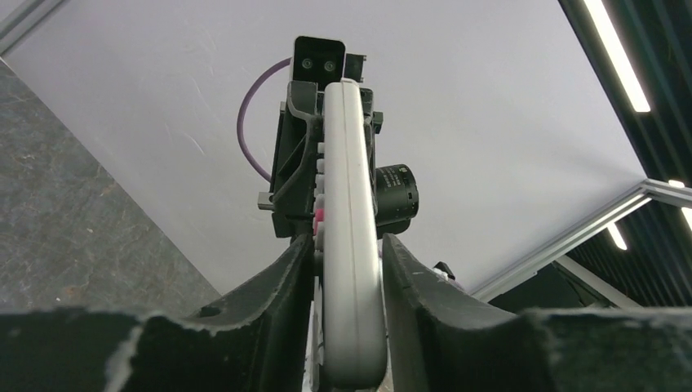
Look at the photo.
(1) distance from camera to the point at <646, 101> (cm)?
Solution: 221.9 centimetres
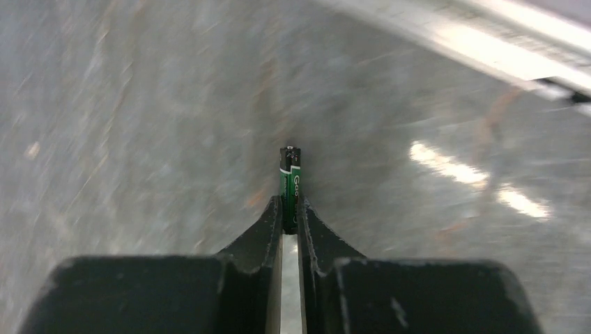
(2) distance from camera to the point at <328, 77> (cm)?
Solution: 14.1 centimetres
